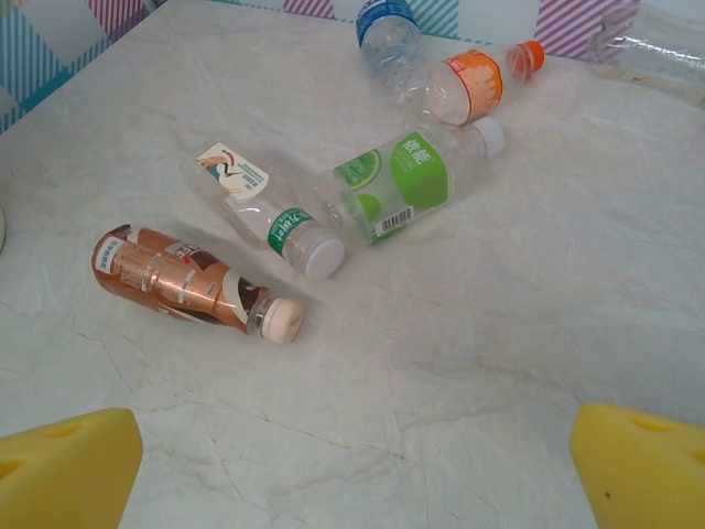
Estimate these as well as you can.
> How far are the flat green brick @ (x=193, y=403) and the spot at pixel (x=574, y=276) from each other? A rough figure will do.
not in view
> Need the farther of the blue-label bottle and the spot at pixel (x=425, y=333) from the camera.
the blue-label bottle
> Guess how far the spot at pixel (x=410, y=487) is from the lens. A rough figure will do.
264 millimeters
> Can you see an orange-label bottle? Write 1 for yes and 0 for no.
1
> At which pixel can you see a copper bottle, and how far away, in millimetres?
(x=183, y=281), 313 millimeters
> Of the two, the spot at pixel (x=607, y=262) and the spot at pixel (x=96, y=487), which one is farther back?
the spot at pixel (x=607, y=262)
